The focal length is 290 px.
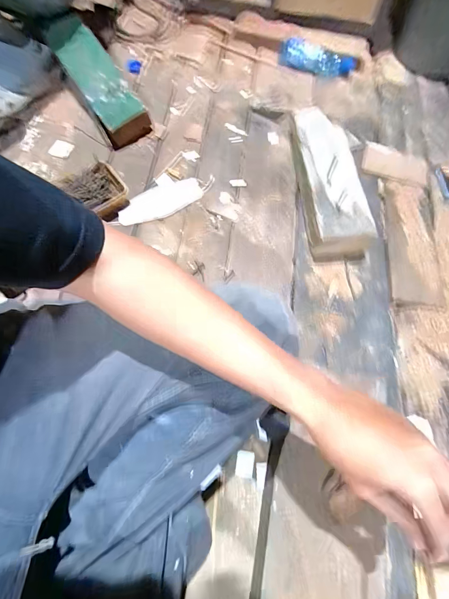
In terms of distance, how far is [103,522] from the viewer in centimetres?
32.2

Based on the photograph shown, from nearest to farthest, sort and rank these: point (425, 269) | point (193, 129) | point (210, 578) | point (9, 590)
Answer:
point (9, 590) → point (210, 578) → point (425, 269) → point (193, 129)

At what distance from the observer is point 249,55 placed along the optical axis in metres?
0.90

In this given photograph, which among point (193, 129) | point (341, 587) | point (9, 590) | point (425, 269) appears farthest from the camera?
point (193, 129)

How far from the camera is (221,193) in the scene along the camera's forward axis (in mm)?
684

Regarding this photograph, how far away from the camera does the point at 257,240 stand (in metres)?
0.63

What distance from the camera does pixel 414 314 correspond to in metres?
0.56

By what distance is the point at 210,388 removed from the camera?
0.946ft

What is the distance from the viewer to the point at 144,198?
684mm

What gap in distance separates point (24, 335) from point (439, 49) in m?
1.20

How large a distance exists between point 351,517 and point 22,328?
45.7 cm

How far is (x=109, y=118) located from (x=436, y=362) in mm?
920

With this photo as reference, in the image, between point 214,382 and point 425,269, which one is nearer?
point 214,382

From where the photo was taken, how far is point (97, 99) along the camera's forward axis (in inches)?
28.52

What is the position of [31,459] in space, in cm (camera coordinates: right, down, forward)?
(-18.7, 15.5, 27.7)

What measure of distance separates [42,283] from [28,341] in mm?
129

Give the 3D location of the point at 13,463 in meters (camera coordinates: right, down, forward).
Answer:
(-0.200, 0.156, 0.272)

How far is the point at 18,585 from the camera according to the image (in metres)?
0.26

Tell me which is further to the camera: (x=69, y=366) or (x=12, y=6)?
(x=12, y=6)

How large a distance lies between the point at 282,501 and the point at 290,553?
0.06 metres

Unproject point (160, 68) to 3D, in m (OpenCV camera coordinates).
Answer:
(-0.206, -0.741, 0.920)

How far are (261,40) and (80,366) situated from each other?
108.5 cm

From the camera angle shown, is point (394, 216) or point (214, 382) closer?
point (214, 382)
